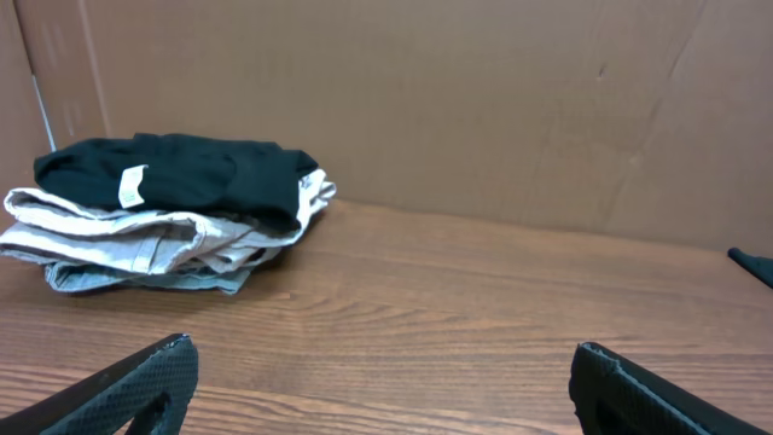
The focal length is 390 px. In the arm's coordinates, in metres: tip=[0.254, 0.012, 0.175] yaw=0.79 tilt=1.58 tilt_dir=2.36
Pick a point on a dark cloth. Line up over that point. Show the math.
Dark cloth: pixel (208, 175)
Going straight down, the gripper lands: below the picture
Gap right in the picture ≈ -0.145 m
Gap up in the picture ≈ 0.243 m
Picture right, in the arm's axes = (cos(yaw), sin(yaw)) = (cos(0.79), sin(0.79)) = (0.704, 0.710)
Picture up, in the arm's axes = (-sin(yaw), cos(yaw)) = (-0.710, 0.704)
Move = gap right * picture right + gap up * picture up = -0.145 * (0.704, 0.710) + 0.243 * (-0.710, 0.704) = (-0.275, 0.068) m
New position = tip + move = (0.254, 0.012) + (-0.275, 0.068) = (-0.021, 0.080) m
Distance to move = sqrt((-0.275)^2 + 0.068^2) = 0.283 m
Lined up before the move (within 0.02 m)? 0.283 >= 0.02, so no
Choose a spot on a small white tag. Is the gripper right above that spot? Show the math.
Small white tag: pixel (129, 198)
Going straight down, the gripper lands: below the picture
Gap right in the picture ≈ -0.204 m
Gap up in the picture ≈ 0.226 m
Picture right, in the arm's axes = (cos(yaw), sin(yaw)) = (cos(0.79), sin(0.79)) = (0.704, 0.710)
Picture up, in the arm's axes = (-sin(yaw), cos(yaw)) = (-0.710, 0.704)
Move = gap right * picture right + gap up * picture up = -0.204 * (0.704, 0.710) + 0.226 * (-0.710, 0.704) = (-0.304, 0.014) m
New position = tip + move = (0.254, 0.012) + (-0.304, 0.014) = (-0.050, 0.026) m
Distance to move = sqrt((-0.304)^2 + 0.014^2) = 0.304 m
Lined up (within 0.02 m)? 0.304 >= 0.02, so no
